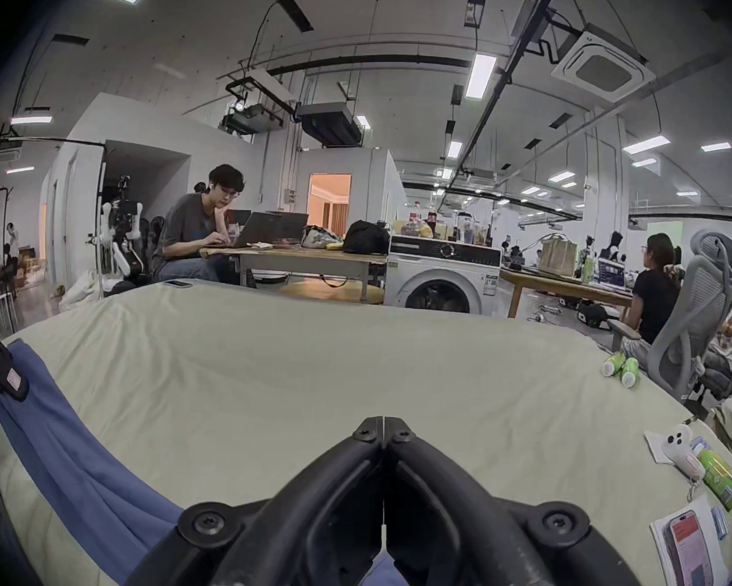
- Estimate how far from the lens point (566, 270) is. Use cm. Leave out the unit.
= 107.4
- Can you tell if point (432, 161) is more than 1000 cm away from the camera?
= Nope.
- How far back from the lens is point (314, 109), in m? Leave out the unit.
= 4.365
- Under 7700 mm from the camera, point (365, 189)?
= Yep.
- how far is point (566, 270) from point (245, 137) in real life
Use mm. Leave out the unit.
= 7042
